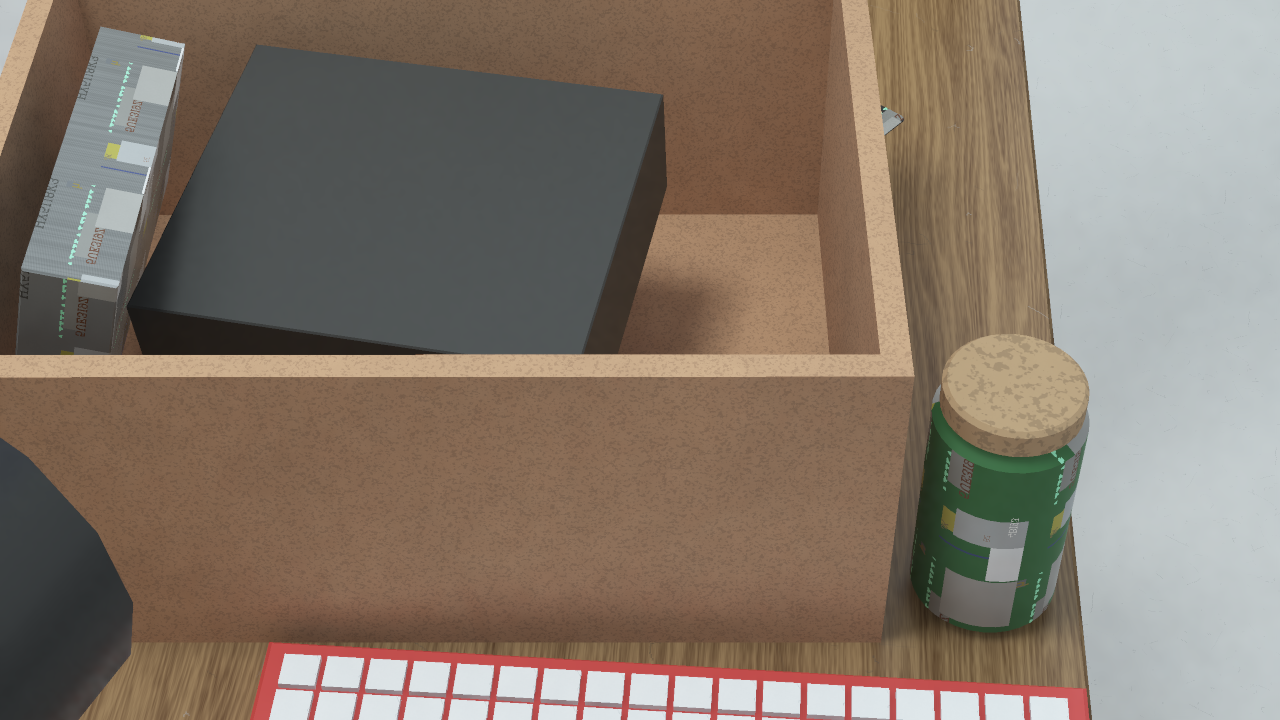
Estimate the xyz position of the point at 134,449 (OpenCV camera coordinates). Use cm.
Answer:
(-20.5, 3.6, 85.5)

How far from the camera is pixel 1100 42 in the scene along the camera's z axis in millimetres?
2676

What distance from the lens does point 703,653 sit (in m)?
0.940

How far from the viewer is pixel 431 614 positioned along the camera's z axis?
3.054 ft

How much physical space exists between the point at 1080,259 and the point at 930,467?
1.543 m

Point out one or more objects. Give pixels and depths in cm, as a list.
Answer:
- jar [999,481]: 87.0 cm

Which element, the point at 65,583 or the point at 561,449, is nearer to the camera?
the point at 65,583

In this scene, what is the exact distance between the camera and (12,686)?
0.430 m

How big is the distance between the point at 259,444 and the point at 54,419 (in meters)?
0.081

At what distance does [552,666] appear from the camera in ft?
3.013

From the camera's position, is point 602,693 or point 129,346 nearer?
point 602,693

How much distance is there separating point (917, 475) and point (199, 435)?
0.354 metres

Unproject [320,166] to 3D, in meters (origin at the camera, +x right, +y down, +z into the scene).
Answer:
(-0.146, -0.089, 0.965)

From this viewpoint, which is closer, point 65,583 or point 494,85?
point 65,583

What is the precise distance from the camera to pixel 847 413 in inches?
33.03

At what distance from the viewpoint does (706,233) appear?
113.5 cm

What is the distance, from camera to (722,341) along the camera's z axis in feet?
3.531

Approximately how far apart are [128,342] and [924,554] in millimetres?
424
